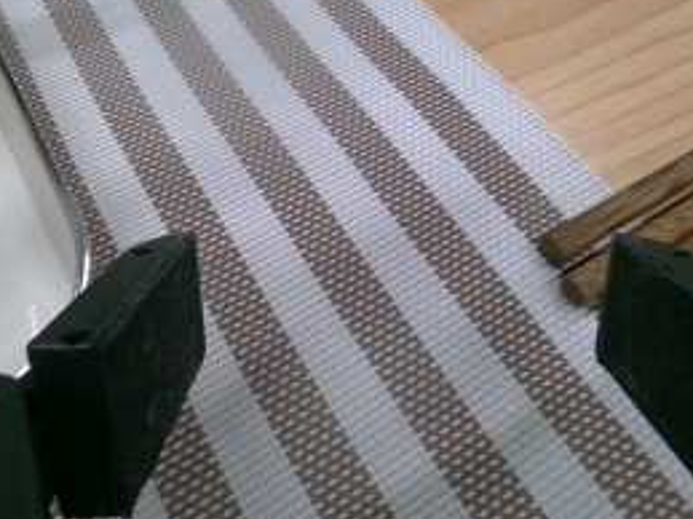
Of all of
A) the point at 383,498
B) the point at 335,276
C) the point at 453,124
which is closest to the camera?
the point at 383,498

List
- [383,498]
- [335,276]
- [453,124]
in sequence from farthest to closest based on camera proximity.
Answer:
[453,124] > [335,276] > [383,498]

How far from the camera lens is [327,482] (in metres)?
0.11

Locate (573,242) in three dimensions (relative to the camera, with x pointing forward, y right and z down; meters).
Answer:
(0.127, 0.050, -0.004)

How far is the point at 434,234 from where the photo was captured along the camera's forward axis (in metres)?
0.13

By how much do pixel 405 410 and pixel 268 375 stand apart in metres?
0.03

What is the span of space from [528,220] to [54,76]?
0.13 meters

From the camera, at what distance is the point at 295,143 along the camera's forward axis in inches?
5.59

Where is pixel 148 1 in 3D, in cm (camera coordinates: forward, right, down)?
(16.5, -5.8, -7.5)

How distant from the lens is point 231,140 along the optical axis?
14.2 centimetres

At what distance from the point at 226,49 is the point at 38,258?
2.91 inches

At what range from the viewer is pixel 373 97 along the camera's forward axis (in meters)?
0.15

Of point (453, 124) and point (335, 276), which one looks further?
point (453, 124)

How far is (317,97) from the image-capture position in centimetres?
14.9

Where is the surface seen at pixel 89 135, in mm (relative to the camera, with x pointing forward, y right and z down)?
(142, -64, -31)

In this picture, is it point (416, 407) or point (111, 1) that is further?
point (111, 1)

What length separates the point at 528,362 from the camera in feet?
0.39

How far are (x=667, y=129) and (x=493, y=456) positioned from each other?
96mm

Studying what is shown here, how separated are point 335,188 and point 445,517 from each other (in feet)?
0.24

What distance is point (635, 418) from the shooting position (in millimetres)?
113

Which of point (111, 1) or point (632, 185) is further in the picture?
point (111, 1)

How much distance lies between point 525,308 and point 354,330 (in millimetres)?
36

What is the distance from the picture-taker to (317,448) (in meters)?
0.11
